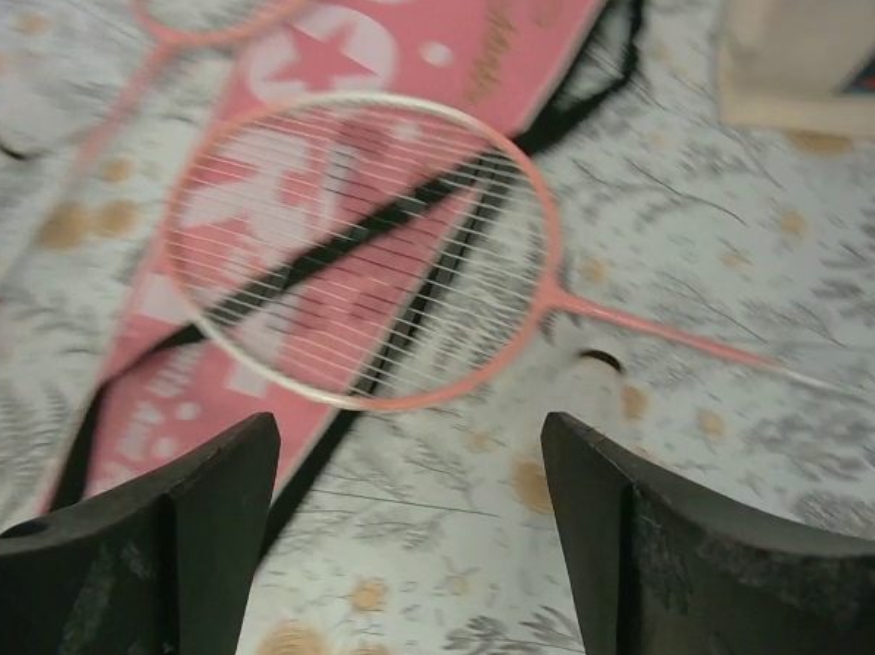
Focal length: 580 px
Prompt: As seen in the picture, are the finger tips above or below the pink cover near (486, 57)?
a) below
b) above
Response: a) below

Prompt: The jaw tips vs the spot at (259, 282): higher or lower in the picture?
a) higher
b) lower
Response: b) lower

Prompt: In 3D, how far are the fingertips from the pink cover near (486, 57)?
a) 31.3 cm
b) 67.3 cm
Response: a) 31.3 cm

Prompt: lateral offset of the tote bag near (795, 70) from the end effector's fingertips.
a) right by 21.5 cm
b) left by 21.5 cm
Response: a) right by 21.5 cm

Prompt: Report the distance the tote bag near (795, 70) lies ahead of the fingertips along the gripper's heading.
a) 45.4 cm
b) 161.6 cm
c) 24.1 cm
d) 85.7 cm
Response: c) 24.1 cm

